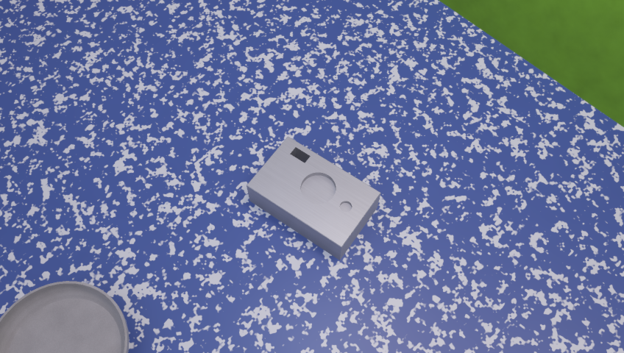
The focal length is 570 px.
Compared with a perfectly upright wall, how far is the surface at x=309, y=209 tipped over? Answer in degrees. 90 deg
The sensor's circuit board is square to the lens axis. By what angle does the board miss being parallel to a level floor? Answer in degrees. 28 deg
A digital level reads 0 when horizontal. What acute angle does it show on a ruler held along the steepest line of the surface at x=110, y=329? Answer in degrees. 0 deg
